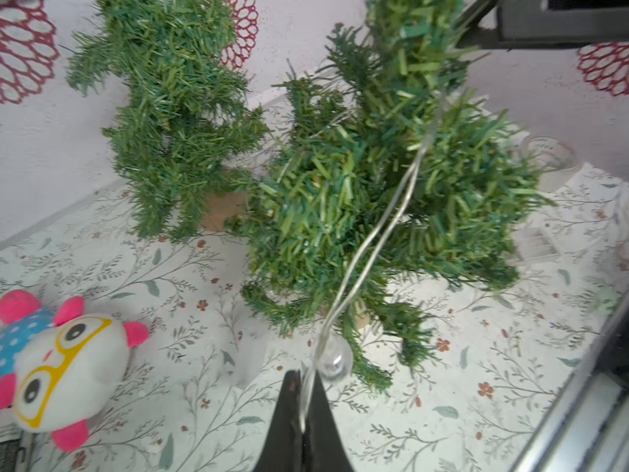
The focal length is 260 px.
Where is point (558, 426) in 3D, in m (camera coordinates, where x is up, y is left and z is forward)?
(-0.210, -0.288, 0.320)

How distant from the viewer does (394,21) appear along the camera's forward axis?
4.86 inches

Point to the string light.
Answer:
(377, 229)

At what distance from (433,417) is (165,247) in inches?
18.05

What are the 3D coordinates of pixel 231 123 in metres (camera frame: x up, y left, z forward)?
(0.124, 0.098, 0.306)

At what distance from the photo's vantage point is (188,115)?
0.291 meters

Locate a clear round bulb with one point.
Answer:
(332,359)

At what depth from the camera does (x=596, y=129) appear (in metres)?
0.542

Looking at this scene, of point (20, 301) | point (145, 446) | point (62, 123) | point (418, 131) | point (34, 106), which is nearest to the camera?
point (418, 131)

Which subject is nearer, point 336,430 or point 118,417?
point 336,430

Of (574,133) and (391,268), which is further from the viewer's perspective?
(574,133)

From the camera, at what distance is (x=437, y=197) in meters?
0.155

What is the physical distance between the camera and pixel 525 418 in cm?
32.4

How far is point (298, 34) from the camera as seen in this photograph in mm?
612

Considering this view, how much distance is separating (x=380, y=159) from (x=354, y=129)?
2.3 centimetres

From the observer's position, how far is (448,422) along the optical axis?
1.059 feet

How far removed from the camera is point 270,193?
5.90 inches

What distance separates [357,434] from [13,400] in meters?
0.402

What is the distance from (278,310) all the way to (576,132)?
2.359 feet
